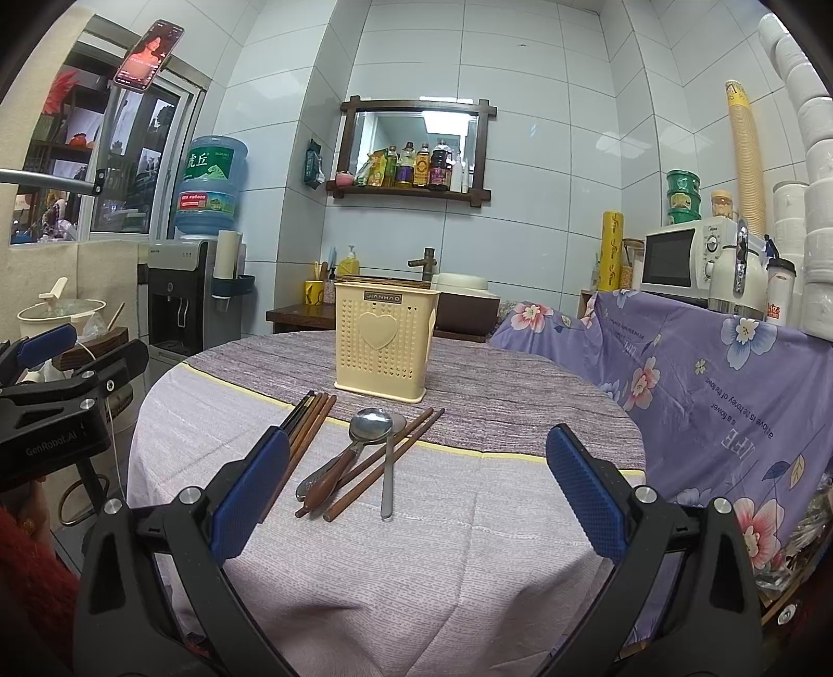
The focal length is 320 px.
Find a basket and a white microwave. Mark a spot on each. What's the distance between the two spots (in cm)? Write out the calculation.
Basket: at (383, 323), depth: about 42.7 cm
White microwave: at (681, 252), depth: about 73.1 cm
Gap across the image: about 91.1 cm
Depth gap = 73.1 - 42.7 = 30.4 cm
Total distance = sqrt(gap across the image^2 + depth gap^2) = sqrt(91.1^2 + 30.4^2) = 96.0 cm
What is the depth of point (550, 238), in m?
1.368
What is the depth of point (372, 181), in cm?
133.0
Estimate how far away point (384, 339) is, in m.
0.432
